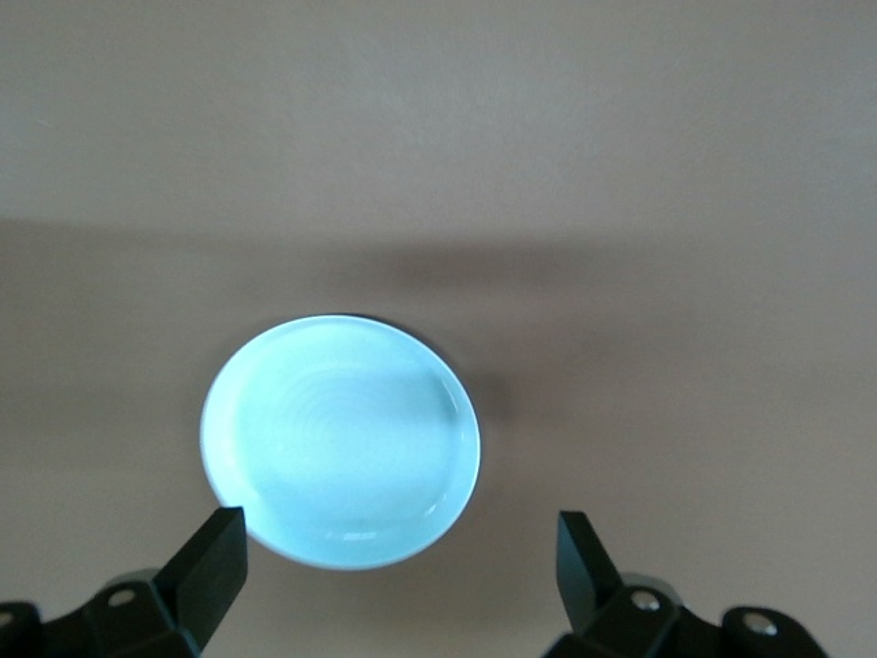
**The plate less wide than 300 mm?**
yep

**How far off is the plate from whoever took this picture (millimeters)? Tell me briefly.**
Close to 362 mm.

